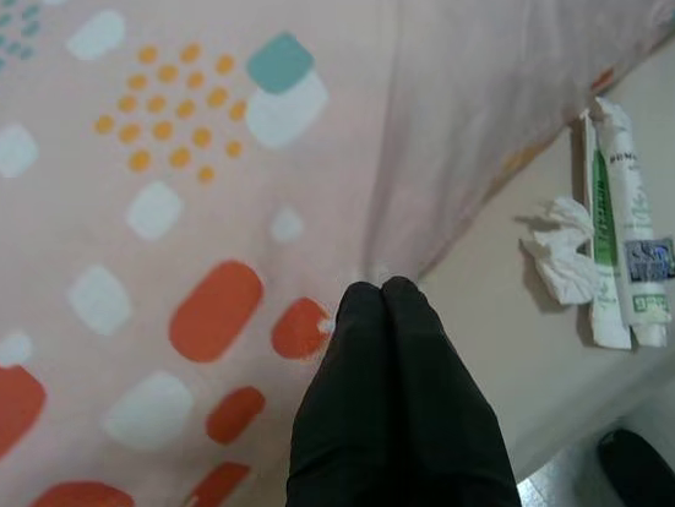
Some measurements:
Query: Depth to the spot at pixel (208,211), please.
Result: About 180 millimetres
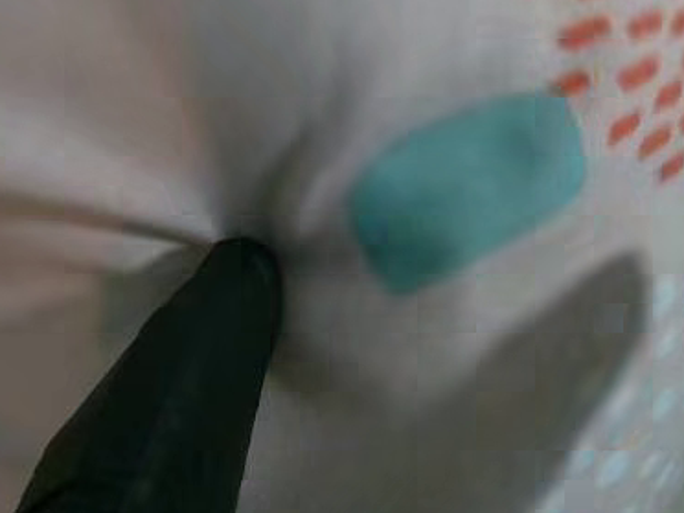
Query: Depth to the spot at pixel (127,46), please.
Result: About 88 millimetres
